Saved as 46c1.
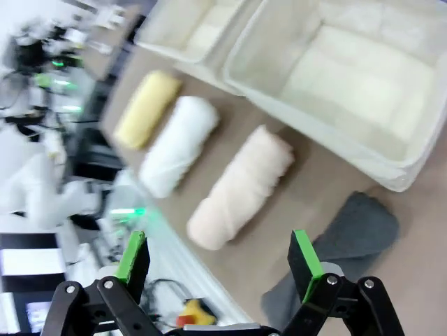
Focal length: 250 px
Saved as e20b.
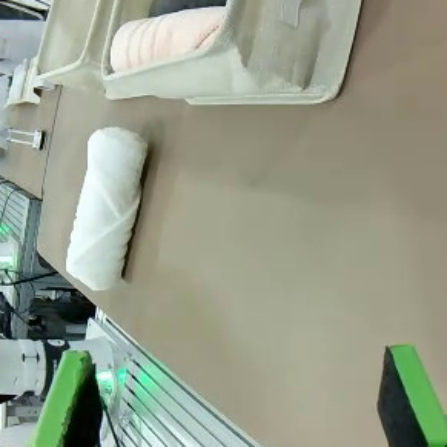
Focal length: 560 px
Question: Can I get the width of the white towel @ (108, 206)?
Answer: ~8.5 cm

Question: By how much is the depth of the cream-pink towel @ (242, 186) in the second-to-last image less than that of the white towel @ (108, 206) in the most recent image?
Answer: 34.0 cm

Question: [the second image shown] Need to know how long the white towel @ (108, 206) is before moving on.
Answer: ~22.0 cm

